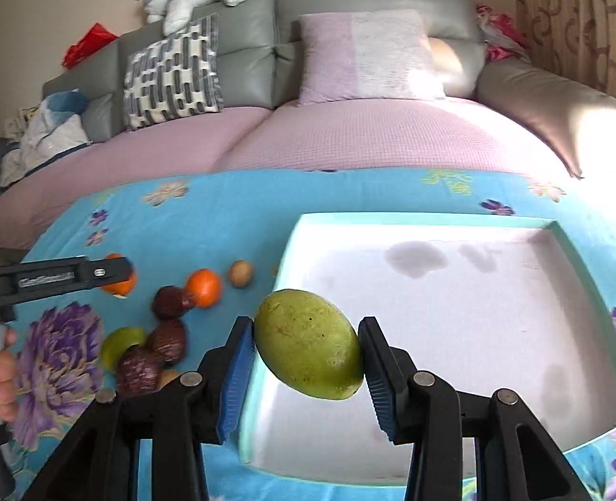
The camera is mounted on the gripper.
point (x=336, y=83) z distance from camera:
69 centimeters
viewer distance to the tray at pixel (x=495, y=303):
22 centimeters
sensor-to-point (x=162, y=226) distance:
37 centimeters
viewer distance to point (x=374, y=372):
9 centimeters
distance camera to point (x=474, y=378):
17 centimeters
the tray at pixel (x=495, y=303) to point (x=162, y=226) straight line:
40 centimeters
